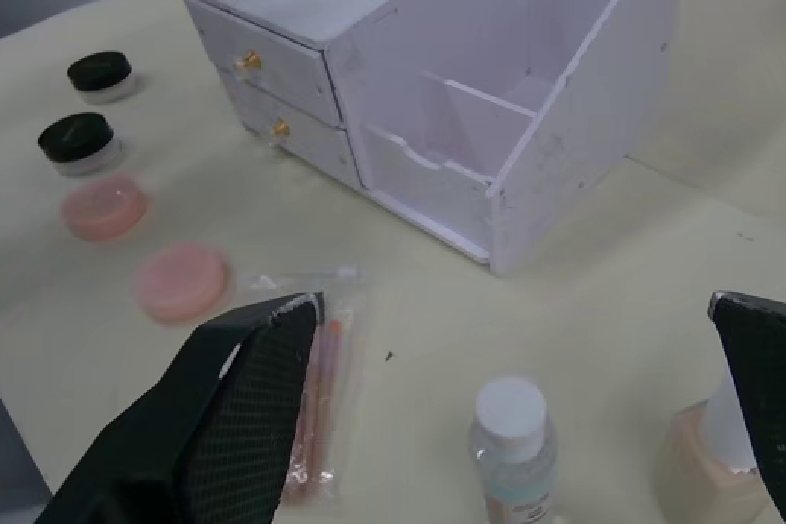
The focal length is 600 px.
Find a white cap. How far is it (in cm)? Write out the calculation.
Location: (513, 412)
Endpoints: (511, 377), (511, 462)
Apparent size = 462 - 377 = 85 px
Physical size: about 2.6 cm
Distance = focal length * physical size / apparent size = 600 * 2.6 / 85 = 18.4 cm
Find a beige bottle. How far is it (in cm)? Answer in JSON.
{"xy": [712, 492], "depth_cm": 20.8}
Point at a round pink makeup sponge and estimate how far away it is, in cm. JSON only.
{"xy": [181, 283], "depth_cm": 36.8}
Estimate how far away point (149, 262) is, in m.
0.388
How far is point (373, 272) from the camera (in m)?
0.368
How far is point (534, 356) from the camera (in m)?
0.317
